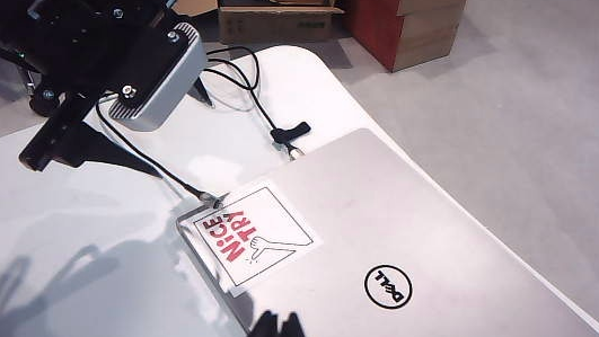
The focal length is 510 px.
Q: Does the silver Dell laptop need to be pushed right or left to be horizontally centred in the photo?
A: left
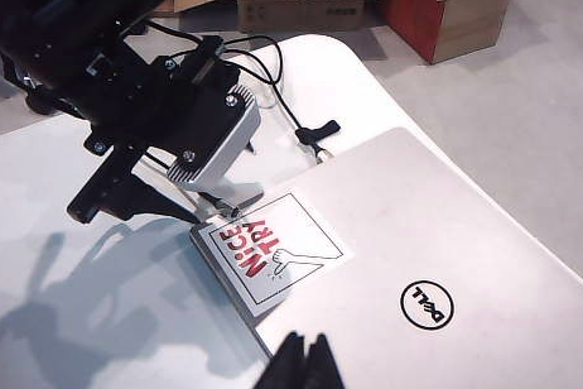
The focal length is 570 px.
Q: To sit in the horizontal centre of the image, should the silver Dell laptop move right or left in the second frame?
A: left
